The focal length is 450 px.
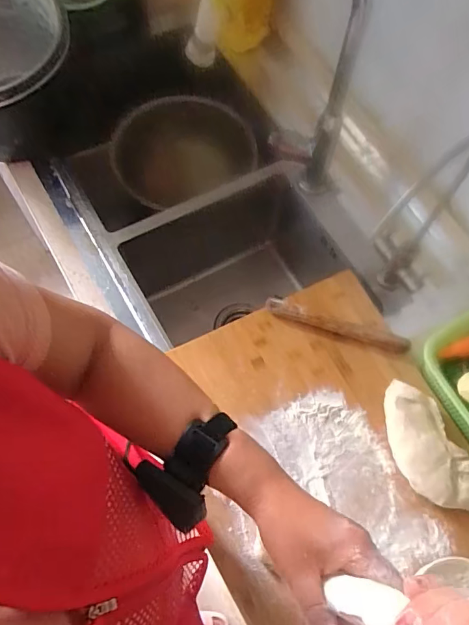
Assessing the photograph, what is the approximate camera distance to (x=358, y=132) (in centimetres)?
85.6

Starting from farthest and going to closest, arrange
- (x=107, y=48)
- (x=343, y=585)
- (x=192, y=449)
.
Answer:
(x=107, y=48)
(x=192, y=449)
(x=343, y=585)

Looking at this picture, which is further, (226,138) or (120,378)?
(226,138)

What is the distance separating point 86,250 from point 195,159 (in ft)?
1.375

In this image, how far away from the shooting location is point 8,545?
0.768ft

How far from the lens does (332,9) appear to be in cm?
92.1

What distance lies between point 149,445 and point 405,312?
51.5cm

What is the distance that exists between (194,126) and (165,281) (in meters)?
0.368

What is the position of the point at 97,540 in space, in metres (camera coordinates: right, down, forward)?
(-0.101, 0.167, 0.302)

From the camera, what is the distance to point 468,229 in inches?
29.39

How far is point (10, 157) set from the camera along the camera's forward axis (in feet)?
2.726

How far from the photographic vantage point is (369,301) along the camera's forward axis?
2.383ft

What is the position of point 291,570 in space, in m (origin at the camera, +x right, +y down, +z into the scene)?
(0.044, 0.196, 0.313)

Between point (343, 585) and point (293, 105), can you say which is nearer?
point (343, 585)

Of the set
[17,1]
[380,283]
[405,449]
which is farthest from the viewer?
[17,1]

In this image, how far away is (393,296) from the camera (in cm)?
73.5

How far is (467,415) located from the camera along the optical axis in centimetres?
59.9

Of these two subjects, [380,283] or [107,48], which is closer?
[380,283]

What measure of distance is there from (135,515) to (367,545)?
0.192 meters

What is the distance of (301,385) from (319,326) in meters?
0.096

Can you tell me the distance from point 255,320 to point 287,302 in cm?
5.5

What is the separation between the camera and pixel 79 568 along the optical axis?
0.921ft

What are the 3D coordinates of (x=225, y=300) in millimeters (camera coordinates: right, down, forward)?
(-19, -18, 951)
